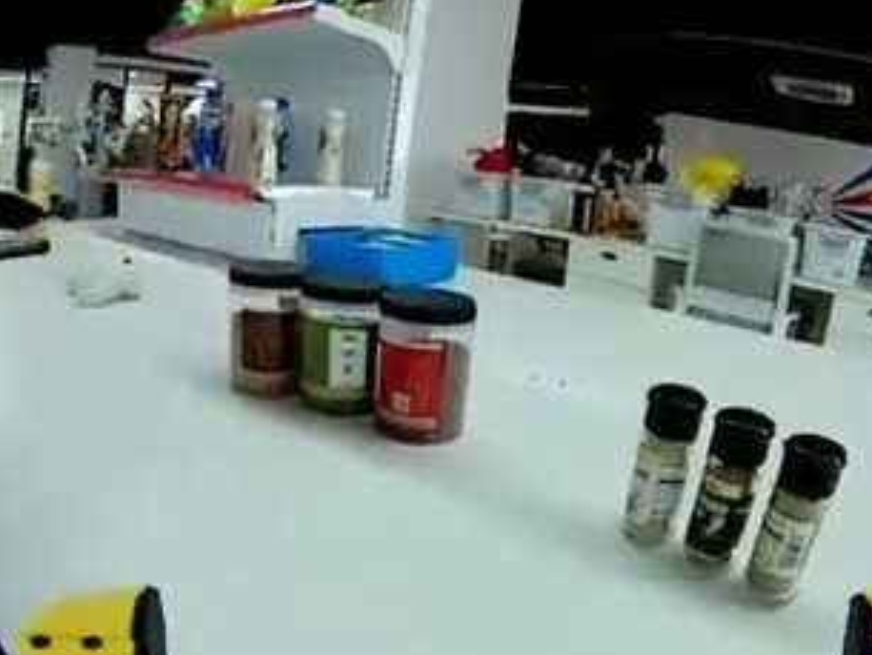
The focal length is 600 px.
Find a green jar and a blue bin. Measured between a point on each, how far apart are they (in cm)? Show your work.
Green jar: pixel (341, 310), depth ≈ 51.5 cm
Blue bin: pixel (410, 258), depth ≈ 110.7 cm
Difference across the image ≈ 10.2 cm
Depth difference = 110.7 − 51.5 = 59.2 cm
Total distance = √(difference across the image² + depth difference²) = √(10.2² + 59.2²) = 60.1 cm
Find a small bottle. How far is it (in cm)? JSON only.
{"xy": [679, 407], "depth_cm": 37.1}
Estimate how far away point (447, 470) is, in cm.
47.2
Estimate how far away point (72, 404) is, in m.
0.454
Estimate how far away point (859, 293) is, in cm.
211.5
